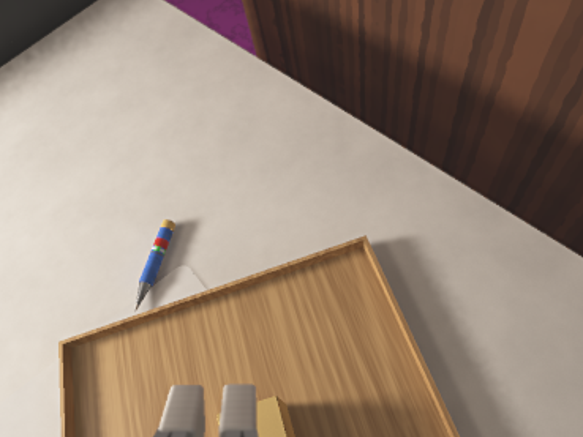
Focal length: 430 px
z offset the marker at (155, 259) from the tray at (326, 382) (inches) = 2.8
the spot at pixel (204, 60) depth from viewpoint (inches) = 22.4
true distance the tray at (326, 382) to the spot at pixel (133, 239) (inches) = 9.6
